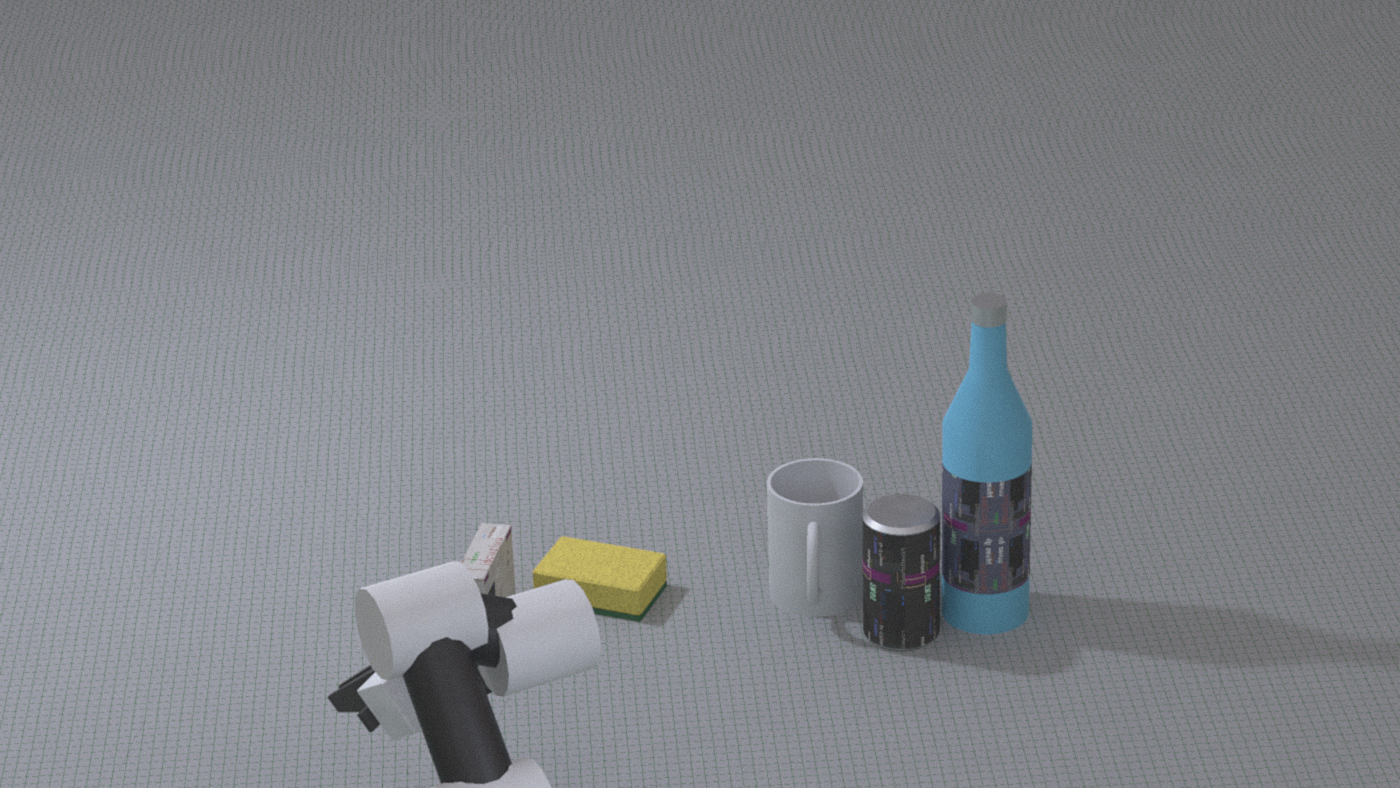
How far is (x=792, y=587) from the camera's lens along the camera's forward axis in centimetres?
288.5

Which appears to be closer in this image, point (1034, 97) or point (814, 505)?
point (814, 505)

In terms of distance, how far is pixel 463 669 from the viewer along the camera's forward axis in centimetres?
237.0

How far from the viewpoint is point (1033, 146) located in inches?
148.79

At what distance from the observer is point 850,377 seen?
328.8 centimetres

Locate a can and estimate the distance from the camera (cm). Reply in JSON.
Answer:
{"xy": [901, 572], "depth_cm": 279.6}

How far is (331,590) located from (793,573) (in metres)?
0.417

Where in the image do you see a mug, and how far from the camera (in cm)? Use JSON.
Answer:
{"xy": [815, 537], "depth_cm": 282.8}

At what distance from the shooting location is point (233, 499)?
3106 millimetres

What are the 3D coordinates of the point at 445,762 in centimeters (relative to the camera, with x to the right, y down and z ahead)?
(-18.1, 26.1, 235.5)

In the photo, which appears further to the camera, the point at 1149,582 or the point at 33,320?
the point at 33,320

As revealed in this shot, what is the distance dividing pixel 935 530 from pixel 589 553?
327 mm

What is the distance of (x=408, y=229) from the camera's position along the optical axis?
362.9 cm

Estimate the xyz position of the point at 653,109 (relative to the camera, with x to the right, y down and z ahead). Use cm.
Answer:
(-5.5, -33.5, 390.7)

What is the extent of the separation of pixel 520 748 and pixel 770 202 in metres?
1.091

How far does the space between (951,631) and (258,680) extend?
0.595 metres

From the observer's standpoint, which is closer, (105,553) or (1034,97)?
(105,553)

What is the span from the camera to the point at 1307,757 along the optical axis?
2678mm

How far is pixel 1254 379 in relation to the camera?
10.695 feet
